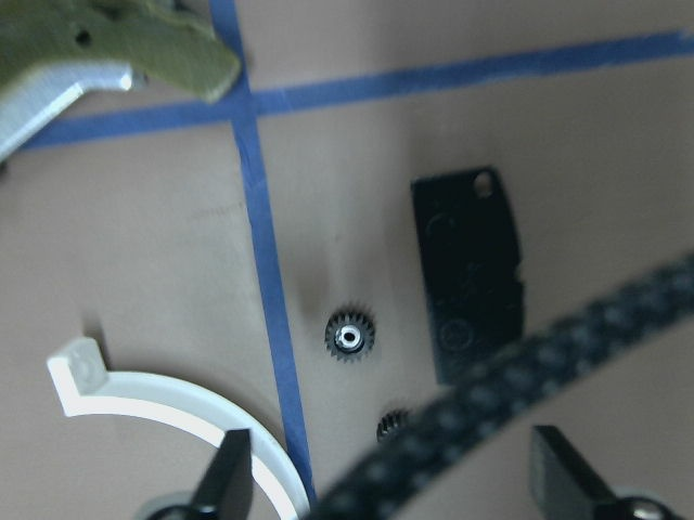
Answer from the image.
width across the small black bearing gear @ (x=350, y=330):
2.1 centimetres.
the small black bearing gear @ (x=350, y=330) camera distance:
21.7 centimetres.
